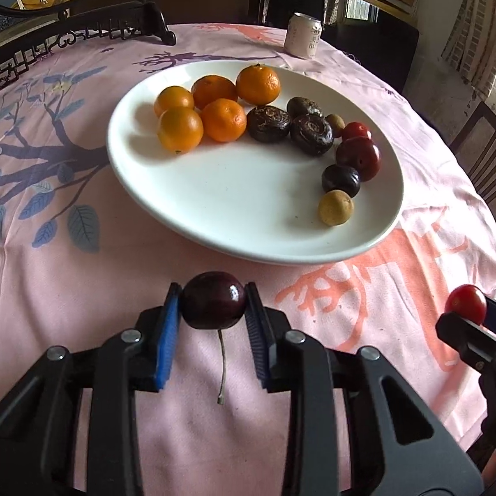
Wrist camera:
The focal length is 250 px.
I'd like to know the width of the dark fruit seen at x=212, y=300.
0.029 metres
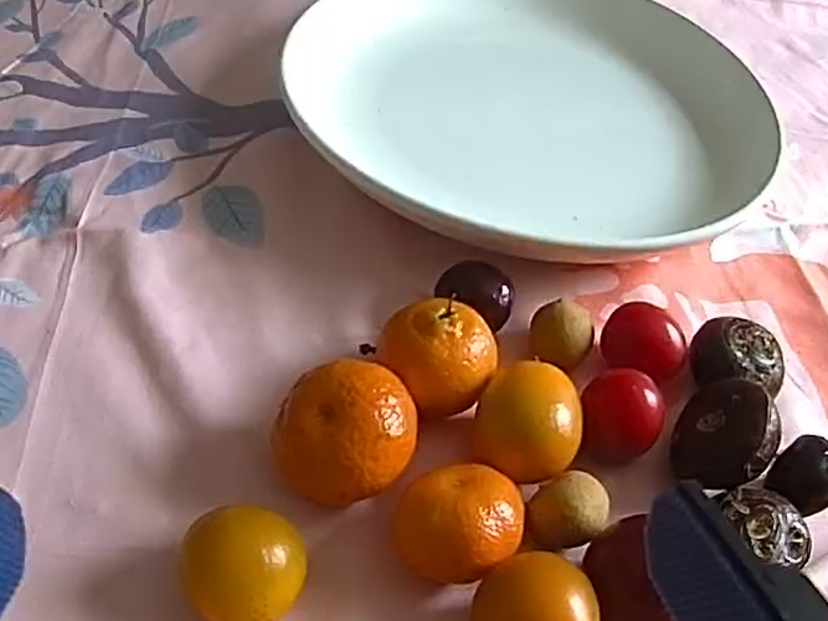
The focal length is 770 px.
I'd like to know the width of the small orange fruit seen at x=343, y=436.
0.045 metres
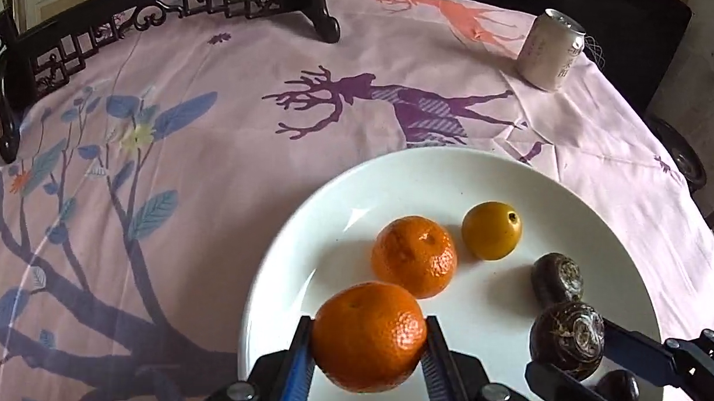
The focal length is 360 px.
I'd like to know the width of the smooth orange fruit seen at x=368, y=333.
0.035 metres
